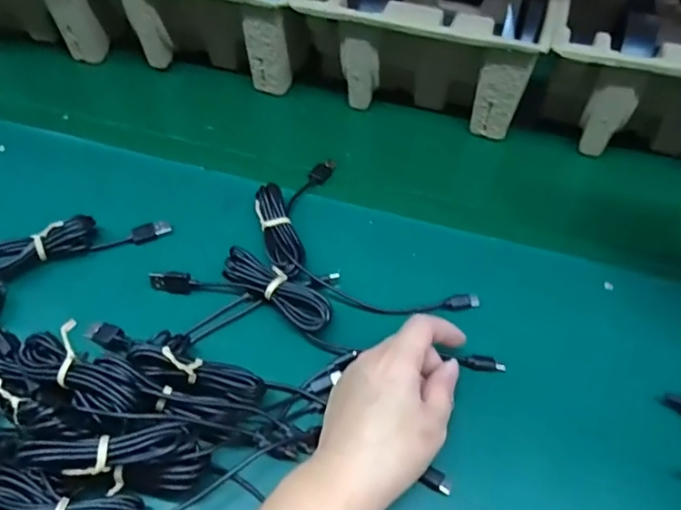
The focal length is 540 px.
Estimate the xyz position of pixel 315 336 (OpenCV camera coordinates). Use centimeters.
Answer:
(-1.8, 5.7, 37.7)

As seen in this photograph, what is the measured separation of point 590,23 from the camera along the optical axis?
0.466 m

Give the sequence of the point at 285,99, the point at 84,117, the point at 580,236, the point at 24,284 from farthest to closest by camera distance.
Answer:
the point at 84,117 > the point at 285,99 > the point at 580,236 > the point at 24,284

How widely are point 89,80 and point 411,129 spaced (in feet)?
1.218

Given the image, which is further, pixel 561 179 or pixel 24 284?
pixel 561 179

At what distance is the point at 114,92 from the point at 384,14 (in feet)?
1.097

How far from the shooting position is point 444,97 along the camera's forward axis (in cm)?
54.0

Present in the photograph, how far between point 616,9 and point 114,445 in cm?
51.9

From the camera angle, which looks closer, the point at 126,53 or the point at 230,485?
the point at 230,485

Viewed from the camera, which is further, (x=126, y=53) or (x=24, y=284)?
(x=126, y=53)

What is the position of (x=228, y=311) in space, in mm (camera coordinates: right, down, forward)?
(-82, 41, 391)

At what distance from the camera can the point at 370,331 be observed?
0.381 metres

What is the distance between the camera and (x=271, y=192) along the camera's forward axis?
44.6cm

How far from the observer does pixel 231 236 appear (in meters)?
0.485

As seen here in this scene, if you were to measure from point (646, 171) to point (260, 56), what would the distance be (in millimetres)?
381

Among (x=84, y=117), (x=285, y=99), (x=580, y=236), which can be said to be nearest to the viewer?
(x=580, y=236)

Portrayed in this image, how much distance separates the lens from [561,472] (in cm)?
33.8

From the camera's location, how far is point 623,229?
47.5 centimetres

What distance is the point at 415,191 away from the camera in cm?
52.7

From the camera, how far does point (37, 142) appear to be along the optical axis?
1.645ft

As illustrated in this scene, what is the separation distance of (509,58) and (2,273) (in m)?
0.434

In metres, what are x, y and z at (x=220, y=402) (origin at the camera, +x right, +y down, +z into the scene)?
(-0.074, 0.091, 0.332)

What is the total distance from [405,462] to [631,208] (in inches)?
13.37
